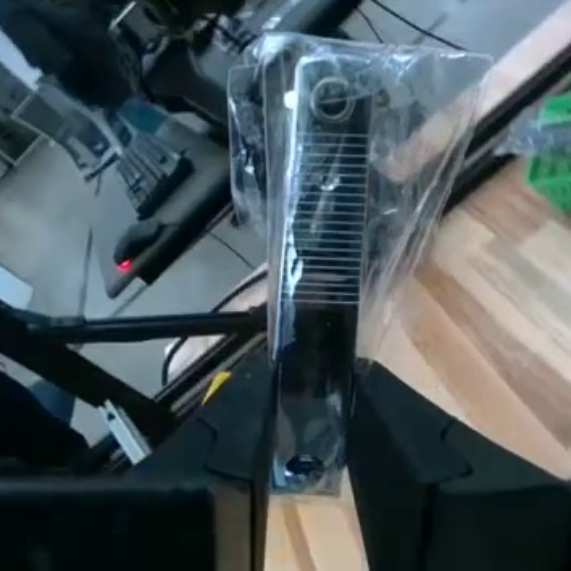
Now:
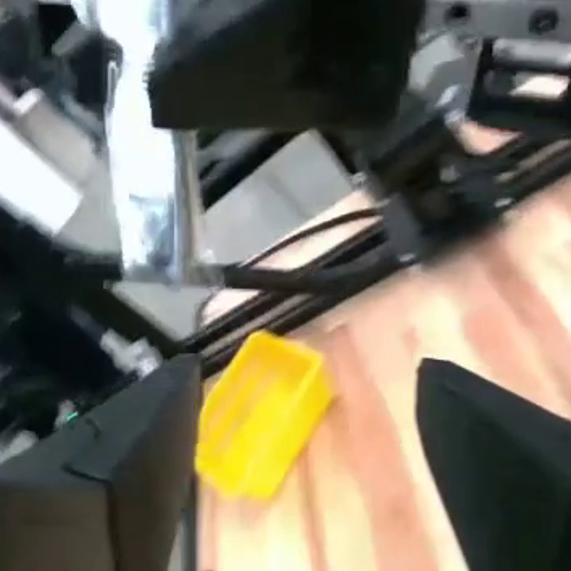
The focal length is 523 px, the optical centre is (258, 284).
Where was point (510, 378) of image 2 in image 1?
[457, 370]
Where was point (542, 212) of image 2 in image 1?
[462, 222]
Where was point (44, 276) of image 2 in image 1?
[7, 346]
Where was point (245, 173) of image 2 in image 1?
[193, 233]
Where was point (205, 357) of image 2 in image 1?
[172, 412]
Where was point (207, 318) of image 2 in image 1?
[173, 373]
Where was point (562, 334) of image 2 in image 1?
[494, 323]
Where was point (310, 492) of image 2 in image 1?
[293, 516]
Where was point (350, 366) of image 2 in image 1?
hidden
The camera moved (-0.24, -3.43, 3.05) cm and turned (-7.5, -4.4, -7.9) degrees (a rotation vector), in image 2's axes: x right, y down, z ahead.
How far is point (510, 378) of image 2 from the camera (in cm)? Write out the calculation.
Match in image 1: (457, 370)
Lens distortion: small
Without the rotation = (457, 370) rotated by (7.5, 4.4, 7.9) degrees = (491, 332)
Parallax in y = 332 - 378 = -46 px
Pixels from centre = 332 - 284 = 48 px
Depth = (focal length · move down - pixels from centre · move ahead) / parallax = (523 · (-3.43) - 48 · 3.05) / (-46) = (-1793.89 - 146.4) / (-46) = -1940.29 / (-46) = 42.2 cm
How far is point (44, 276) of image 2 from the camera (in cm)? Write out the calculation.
Match in image 1: (7, 346)
Lens distortion: small
Without the rotation = (7, 346) rotated by (7.5, 4.4, 7.9) degrees = (54, 245)
Parallax in y = 245 - 276 = -31 px
Pixels from centre = 245 - 284 = -39 px
Depth = (focal length · move down - pixels from centre · move ahead) / parallax = (523 · (-3.43) - (-39) · 3.05) / (-31) = (-1793.89 - (-118.95)) / (-31) = -1674.94 / (-31) = 54.0 cm
